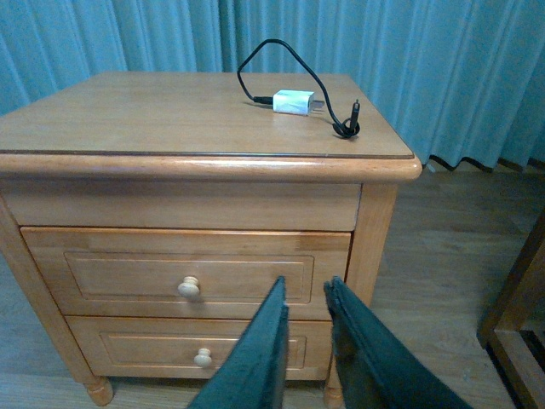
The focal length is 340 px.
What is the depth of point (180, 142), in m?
0.35
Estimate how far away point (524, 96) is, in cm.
125.5
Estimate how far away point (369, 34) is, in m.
1.17
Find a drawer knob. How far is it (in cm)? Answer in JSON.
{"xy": [188, 289], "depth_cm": 40.5}
